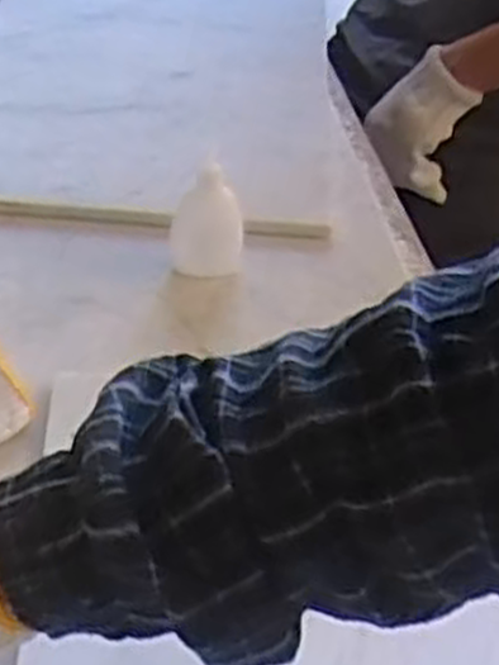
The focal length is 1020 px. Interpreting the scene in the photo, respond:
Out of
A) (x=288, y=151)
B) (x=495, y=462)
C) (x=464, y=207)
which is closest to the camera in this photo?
(x=495, y=462)

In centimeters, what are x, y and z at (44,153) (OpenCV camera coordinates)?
(-14.9, -13.0, 72.4)

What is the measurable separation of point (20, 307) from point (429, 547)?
37.6 centimetres

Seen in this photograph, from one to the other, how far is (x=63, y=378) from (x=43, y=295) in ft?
0.275

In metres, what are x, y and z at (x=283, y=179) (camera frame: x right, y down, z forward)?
(0.023, -0.106, 0.703)

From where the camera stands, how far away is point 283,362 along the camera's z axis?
0.322m

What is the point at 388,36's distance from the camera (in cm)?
106.1

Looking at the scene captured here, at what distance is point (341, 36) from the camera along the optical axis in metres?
1.105

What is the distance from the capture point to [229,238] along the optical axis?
0.626m

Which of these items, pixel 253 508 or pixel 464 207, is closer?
pixel 253 508

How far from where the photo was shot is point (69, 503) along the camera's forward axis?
0.307m

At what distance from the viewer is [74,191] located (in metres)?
0.687

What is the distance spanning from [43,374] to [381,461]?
32.0 centimetres

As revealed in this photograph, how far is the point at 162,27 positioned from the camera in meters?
0.871

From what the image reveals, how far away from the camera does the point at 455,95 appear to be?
85.8cm

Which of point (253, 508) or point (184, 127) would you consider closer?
point (253, 508)

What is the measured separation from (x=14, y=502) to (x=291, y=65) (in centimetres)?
59.3

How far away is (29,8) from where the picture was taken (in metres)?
0.871

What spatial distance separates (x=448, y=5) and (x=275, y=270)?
464 mm

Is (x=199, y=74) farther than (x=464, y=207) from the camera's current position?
No

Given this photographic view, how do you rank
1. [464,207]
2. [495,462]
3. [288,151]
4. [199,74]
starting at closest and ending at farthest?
[495,462], [288,151], [199,74], [464,207]

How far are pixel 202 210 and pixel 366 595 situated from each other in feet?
1.126

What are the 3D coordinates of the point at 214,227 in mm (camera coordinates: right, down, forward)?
(-21, -65, 622)
